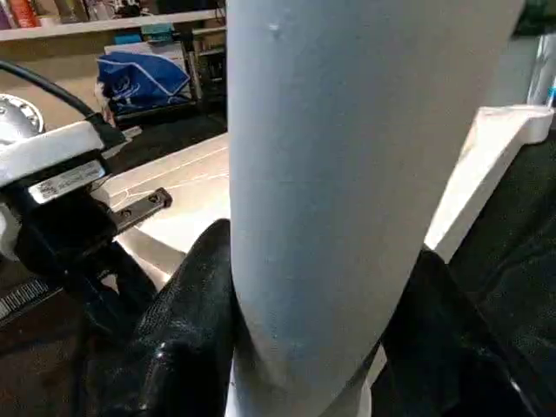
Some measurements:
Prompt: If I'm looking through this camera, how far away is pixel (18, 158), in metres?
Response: 0.155 m

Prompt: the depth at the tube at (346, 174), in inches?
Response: 2.0 in

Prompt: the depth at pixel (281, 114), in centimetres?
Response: 4.9 cm

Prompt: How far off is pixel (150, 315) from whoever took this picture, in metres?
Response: 0.056 m

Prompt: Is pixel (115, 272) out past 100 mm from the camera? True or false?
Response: True

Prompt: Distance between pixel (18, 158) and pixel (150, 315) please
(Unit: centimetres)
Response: 14.6 cm

